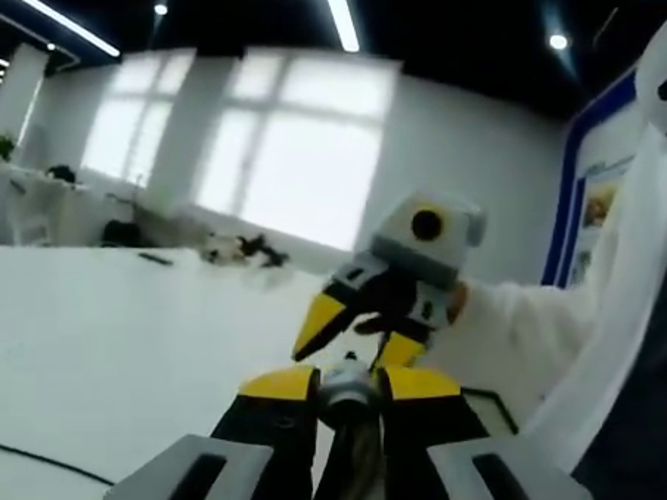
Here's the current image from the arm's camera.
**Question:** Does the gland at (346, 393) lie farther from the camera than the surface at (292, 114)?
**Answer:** No.

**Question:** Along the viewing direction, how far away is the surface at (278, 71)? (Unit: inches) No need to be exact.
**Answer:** Approximately 104 inches.

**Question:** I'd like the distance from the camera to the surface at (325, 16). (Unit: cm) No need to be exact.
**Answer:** 237 centimeters, roughly.

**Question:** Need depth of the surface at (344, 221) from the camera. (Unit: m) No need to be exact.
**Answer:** 2.53 meters.

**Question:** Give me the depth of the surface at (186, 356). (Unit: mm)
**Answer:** It's 622 millimeters away.

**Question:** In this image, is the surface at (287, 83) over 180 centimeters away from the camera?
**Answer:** Yes.

